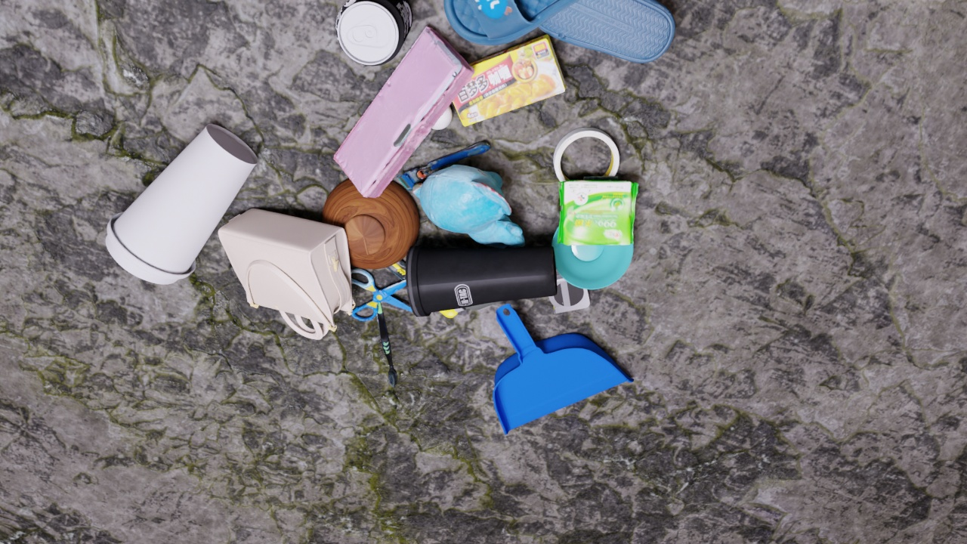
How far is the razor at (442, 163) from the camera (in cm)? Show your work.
Edge pixels: (401, 184), (486, 140)
Real size across the view: about 13.9 cm
Apparent size = sqrt((486 - 401)^2 + (184 - 140)^2) = 96 px
Focal length: about 690 px
Depth = focal length * real size / apparent size = 690 * 13.9 / 96 = 99.9 cm
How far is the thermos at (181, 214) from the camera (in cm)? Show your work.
Edge pixels: (125, 270), (250, 148)
Real size across the view: about 24.8 cm
Apparent size = sqrt((250 - 125)^2 + (270 - 148)^2) = 175 px
Depth = focal length * real size / apparent size = 690 * 24.8 / 175 = 97.8 cm
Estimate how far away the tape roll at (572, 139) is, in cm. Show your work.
Edge pixels: (552, 156), (619, 156)
Real size across the view: about 9.7 cm
Apparent size = 619 - 552 = 67 px
Depth = focal length * real size / apparent size = 690 * 9.7 / 67 = 99.9 cm
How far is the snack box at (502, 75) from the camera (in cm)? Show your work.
Edge pixels: (453, 102), (559, 65)
Real size across the view: about 15.1 cm
Apparent size = sqrt((559 - 453)^2 + (102 - 65)^2) = 112 px
Depth = focal length * real size / apparent size = 690 * 15.1 / 112 = 93.0 cm
